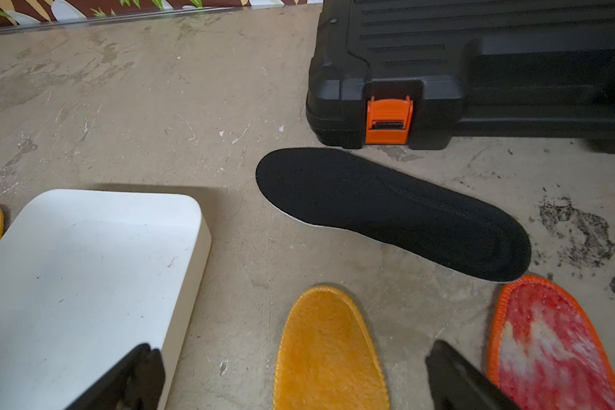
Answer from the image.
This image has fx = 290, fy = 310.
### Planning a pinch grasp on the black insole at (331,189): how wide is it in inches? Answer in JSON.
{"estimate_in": 2.5}

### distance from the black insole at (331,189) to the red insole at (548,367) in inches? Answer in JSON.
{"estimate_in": 7.5}

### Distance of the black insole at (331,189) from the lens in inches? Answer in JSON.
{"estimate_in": 10.8}

